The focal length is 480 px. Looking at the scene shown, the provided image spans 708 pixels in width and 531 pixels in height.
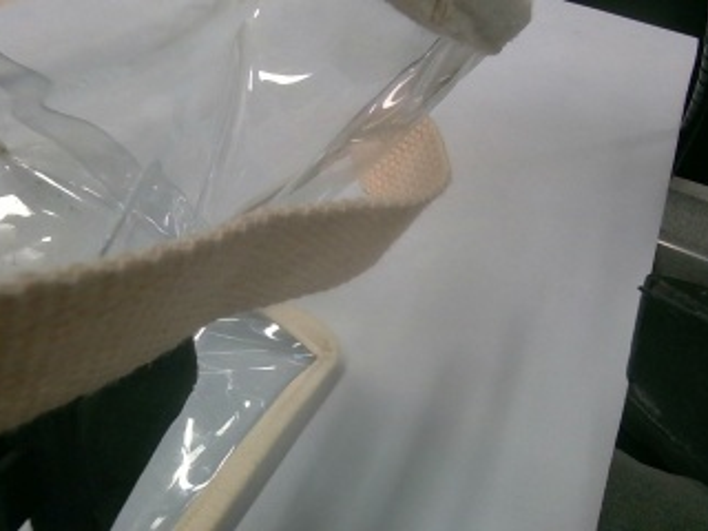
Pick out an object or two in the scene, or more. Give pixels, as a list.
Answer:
- cream webbing strap (167,290)

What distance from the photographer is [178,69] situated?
349mm

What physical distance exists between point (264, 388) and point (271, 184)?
0.434 ft

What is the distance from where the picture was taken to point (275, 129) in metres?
0.31

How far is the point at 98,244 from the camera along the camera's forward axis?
0.23m

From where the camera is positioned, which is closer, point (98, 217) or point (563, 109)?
point (98, 217)

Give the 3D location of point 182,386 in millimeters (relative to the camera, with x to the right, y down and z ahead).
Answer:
(-29, 21, 82)

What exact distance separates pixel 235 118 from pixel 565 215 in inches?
8.32

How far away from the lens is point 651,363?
0.08 m

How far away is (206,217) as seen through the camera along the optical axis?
248 mm

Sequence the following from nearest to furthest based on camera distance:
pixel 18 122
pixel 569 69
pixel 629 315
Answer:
1. pixel 629 315
2. pixel 18 122
3. pixel 569 69

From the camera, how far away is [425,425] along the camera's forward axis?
18.0 centimetres

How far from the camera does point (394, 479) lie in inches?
6.51

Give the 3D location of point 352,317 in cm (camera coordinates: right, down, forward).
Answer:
(0.0, 2.3, 21.0)

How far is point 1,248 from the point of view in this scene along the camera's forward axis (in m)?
0.22

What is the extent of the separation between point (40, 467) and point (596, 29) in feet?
1.88

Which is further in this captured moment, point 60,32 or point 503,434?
point 60,32

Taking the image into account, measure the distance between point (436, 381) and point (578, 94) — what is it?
30.1 cm
